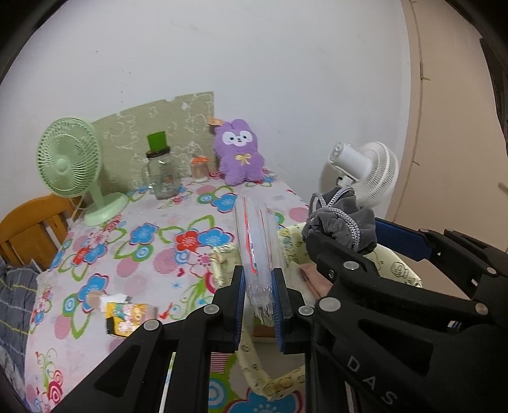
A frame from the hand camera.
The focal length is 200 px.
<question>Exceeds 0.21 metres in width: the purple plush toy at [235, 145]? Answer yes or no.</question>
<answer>No</answer>
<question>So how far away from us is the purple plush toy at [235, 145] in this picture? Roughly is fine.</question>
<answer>Close to 54 centimetres.</answer>
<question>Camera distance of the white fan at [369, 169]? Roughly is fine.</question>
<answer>About 63 centimetres.</answer>
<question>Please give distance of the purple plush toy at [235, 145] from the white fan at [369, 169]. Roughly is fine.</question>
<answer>Estimated: 50 centimetres.</answer>
